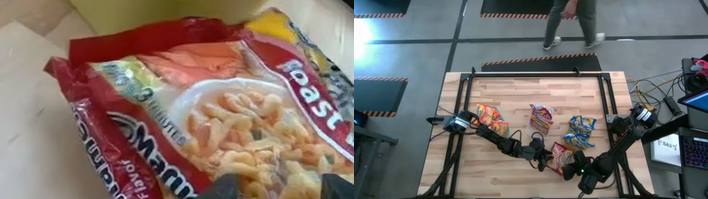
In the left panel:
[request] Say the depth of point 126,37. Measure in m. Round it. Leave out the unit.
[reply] 0.15
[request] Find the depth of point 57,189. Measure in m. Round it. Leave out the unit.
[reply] 0.14
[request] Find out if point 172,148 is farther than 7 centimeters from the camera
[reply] Yep
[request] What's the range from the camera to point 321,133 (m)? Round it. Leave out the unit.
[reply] 0.13
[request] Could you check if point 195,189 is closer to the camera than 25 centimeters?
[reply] Yep
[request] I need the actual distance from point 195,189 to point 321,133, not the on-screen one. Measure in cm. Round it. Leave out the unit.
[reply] 5
